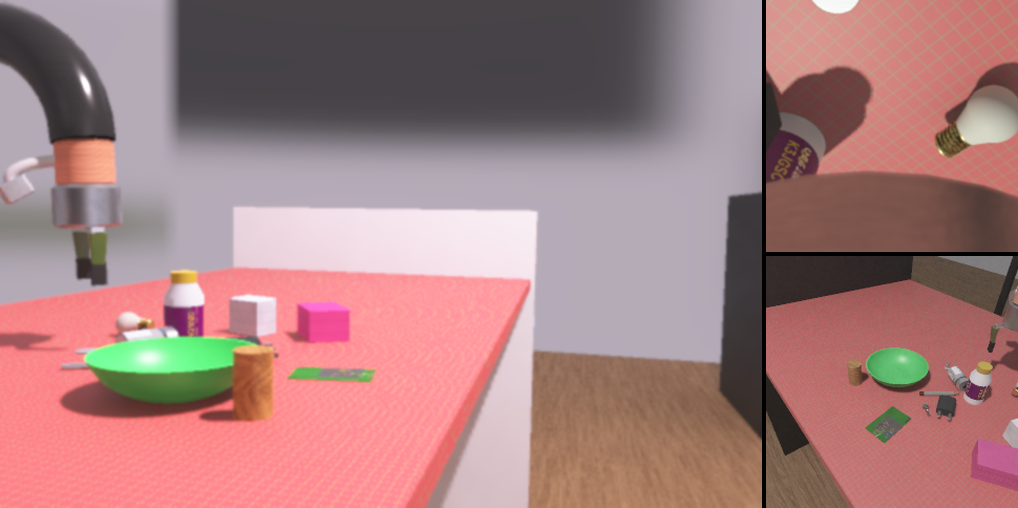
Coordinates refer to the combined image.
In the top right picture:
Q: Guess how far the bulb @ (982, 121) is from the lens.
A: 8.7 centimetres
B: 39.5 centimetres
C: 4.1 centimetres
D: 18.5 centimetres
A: D
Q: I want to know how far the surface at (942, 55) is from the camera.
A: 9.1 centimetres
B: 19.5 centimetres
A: B
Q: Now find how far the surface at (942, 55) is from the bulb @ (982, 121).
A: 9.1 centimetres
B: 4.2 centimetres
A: B
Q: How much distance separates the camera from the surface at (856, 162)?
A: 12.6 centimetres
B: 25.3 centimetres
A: B
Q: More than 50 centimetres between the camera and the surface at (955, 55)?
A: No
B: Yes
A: A
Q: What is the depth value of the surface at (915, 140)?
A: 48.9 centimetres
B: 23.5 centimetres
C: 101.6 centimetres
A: B
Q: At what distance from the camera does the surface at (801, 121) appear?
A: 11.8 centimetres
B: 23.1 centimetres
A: B
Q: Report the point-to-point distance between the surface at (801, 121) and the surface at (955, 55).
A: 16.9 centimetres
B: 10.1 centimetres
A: B
